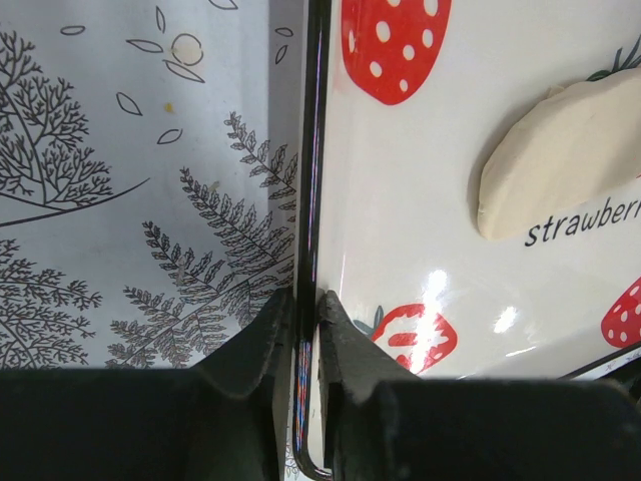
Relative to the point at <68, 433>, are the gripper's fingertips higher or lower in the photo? higher
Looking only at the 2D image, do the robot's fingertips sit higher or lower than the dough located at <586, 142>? lower
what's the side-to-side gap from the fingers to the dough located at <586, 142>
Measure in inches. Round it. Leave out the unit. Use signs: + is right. +5
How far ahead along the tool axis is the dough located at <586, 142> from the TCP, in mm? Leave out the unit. 63
